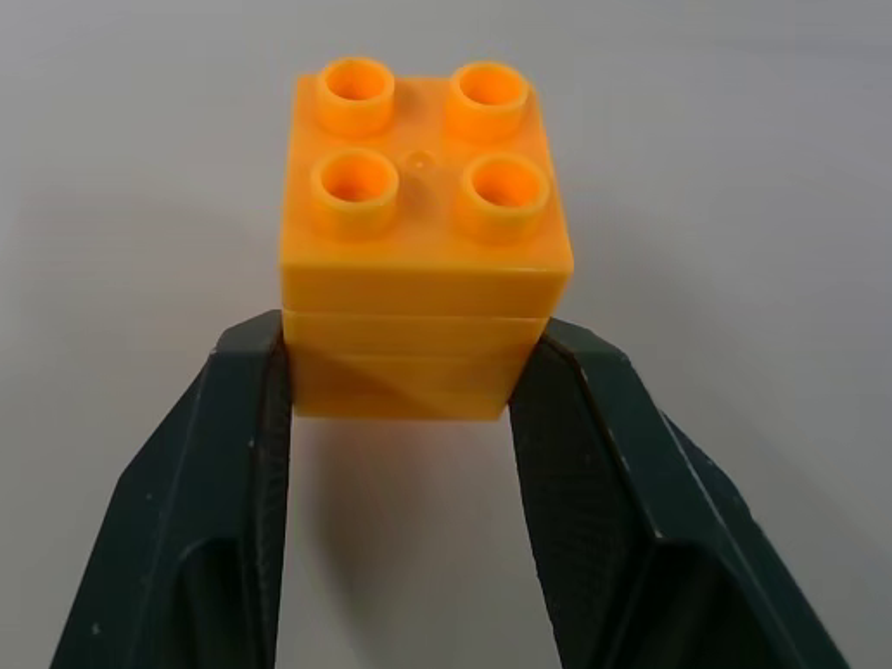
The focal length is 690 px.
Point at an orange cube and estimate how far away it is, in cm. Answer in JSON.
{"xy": [422, 244], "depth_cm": 7.6}
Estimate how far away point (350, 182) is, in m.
0.080
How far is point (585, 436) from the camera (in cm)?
7.0
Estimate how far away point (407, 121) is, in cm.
8.8
